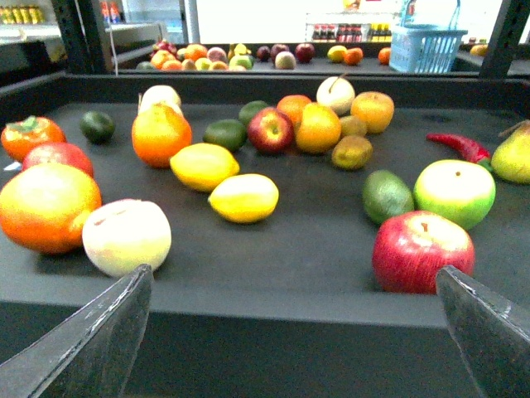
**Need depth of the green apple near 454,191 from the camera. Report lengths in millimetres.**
approx. 358 millimetres

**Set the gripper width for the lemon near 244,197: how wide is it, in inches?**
approx. 2.3 inches

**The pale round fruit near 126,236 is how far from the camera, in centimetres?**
approx. 28.2 centimetres

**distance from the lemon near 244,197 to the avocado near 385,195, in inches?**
approx. 6.4 inches

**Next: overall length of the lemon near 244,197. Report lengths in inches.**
approx. 3.3 inches

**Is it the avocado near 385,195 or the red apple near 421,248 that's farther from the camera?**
the avocado

